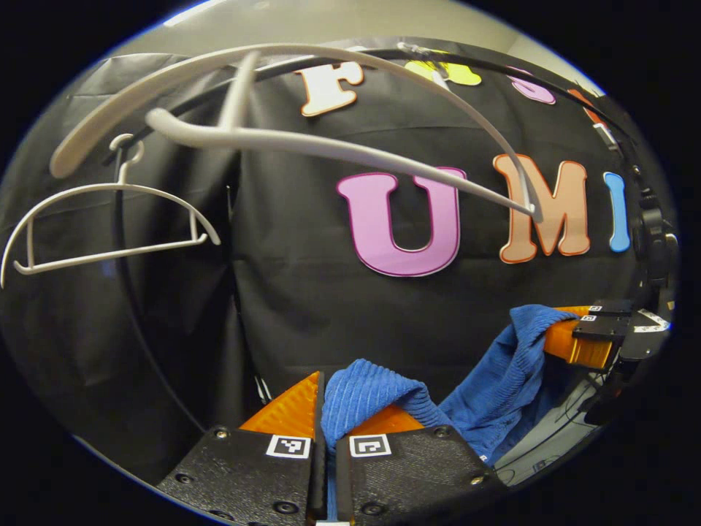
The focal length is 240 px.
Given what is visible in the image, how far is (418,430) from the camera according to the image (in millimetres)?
63

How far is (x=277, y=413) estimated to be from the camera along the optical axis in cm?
8.1

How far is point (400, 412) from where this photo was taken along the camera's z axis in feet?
0.289

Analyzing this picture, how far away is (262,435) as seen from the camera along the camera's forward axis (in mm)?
57

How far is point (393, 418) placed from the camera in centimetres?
8.3

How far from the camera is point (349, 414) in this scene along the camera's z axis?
8.0 centimetres

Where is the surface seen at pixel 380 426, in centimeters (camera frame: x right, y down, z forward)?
(1.5, 8.0, 7.7)

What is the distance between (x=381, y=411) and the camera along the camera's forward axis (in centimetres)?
8.8

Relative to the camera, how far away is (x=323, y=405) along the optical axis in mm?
88

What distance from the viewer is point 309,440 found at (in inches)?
2.35
